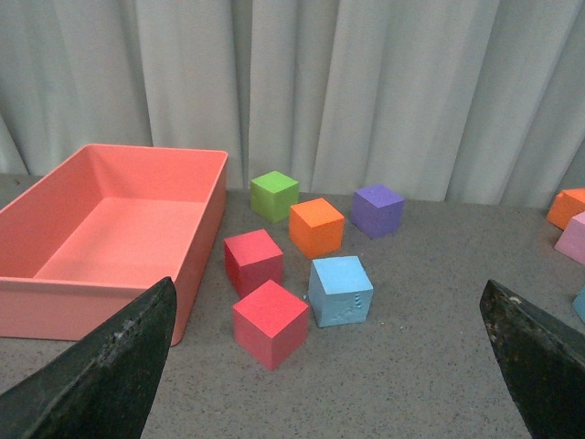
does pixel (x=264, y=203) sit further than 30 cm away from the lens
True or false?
True
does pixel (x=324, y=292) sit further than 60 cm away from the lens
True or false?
False
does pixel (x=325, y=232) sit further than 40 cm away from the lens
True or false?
True
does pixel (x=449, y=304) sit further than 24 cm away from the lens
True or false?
True
